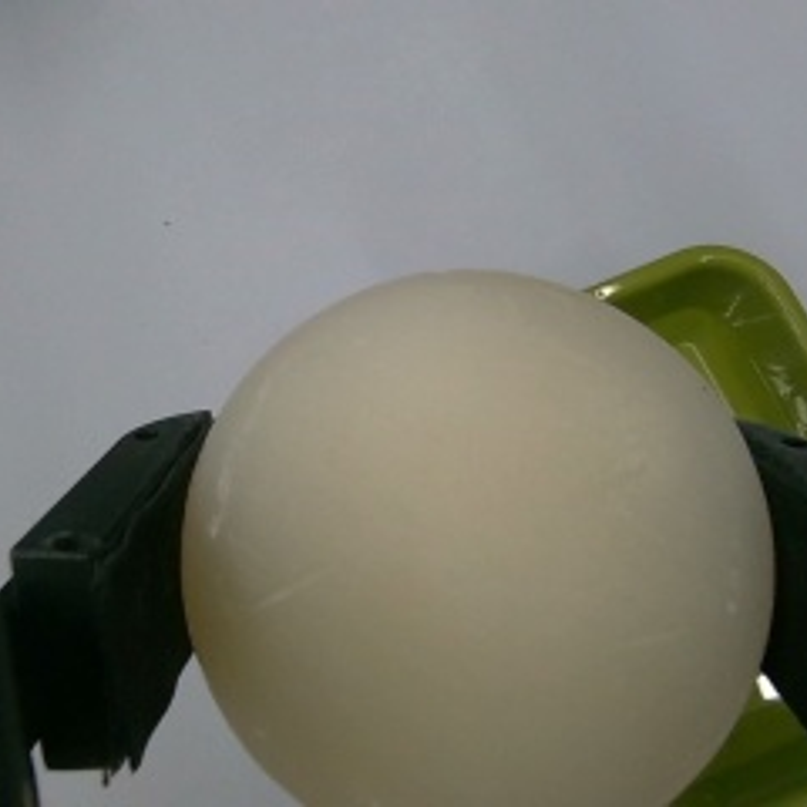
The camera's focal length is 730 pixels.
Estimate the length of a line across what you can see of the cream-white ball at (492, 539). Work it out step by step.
Actual size ≈ 6.2 cm
Opposite edges: (186, 539), (768, 539)
Size in the image = 768 − 186 = 582 px
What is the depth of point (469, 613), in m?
0.068
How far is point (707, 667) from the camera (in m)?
0.072
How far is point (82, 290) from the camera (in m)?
0.239
